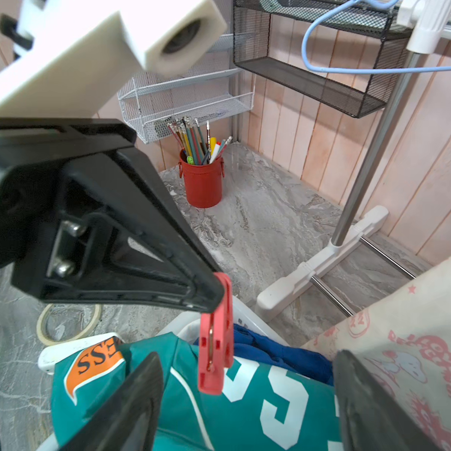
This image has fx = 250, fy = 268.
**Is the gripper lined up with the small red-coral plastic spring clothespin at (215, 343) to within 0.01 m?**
No.

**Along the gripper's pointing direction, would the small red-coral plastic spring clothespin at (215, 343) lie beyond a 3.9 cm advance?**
No.

